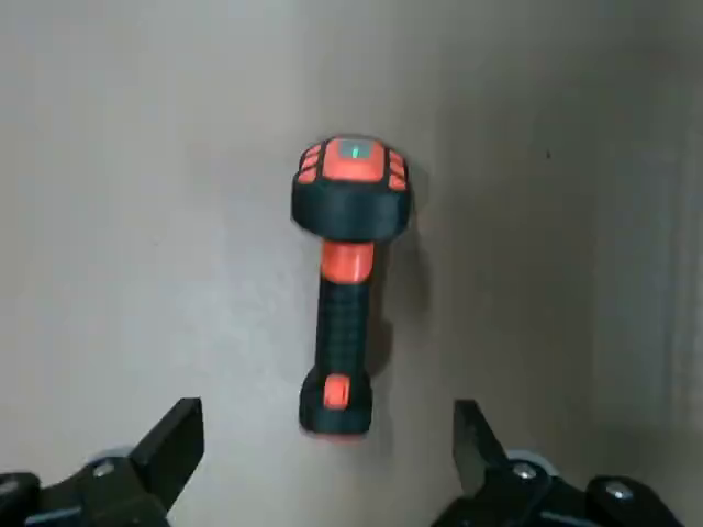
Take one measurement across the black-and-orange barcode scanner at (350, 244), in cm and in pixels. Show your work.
Physical size ≈ 19.1 cm
Edges: (350, 136), (350, 435)
Apparent size = 435 − 136 = 299 px
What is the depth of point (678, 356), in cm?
33.1
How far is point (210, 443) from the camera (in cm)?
33.9
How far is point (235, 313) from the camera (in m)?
0.33
